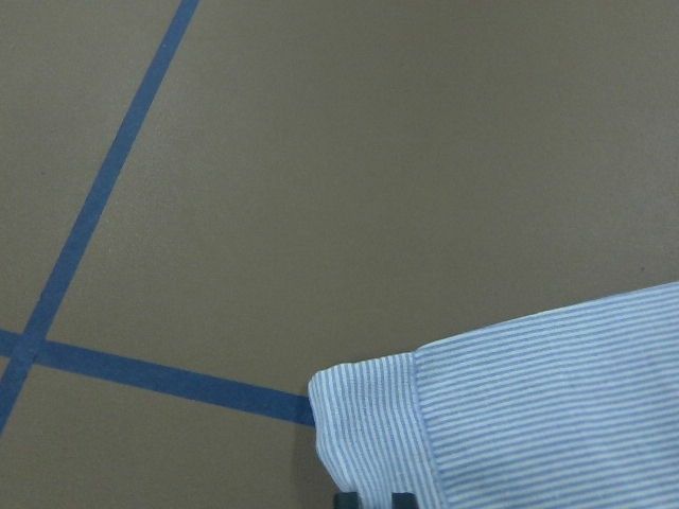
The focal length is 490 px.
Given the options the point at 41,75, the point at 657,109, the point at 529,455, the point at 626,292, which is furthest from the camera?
the point at 41,75

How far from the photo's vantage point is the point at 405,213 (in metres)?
0.214

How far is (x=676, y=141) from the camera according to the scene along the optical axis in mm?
223

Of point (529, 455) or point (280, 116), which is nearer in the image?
point (529, 455)

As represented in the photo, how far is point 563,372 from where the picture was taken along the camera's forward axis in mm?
181

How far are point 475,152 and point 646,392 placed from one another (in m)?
0.118

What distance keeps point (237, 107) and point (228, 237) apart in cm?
7.0

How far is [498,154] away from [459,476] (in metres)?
0.138

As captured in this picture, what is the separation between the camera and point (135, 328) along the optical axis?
0.649ft

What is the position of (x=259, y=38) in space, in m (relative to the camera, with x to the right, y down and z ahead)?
(-0.042, -0.115, 0.258)

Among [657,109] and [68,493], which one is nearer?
[68,493]

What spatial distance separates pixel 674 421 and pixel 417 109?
0.538 feet

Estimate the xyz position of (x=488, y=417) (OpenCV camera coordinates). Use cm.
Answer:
(5.2, 5.6, 17.3)

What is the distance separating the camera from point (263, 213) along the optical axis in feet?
0.710

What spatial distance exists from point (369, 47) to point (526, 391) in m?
0.181

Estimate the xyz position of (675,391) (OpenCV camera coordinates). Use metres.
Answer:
(0.121, 0.049, 0.177)

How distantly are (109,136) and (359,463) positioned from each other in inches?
7.36

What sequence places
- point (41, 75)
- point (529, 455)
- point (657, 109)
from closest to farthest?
point (529, 455), point (657, 109), point (41, 75)

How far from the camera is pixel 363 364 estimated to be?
181 millimetres

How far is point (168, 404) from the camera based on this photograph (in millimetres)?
185

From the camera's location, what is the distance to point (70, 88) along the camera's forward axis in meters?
0.250

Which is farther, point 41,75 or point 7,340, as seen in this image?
point 41,75

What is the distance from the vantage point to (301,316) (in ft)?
0.647
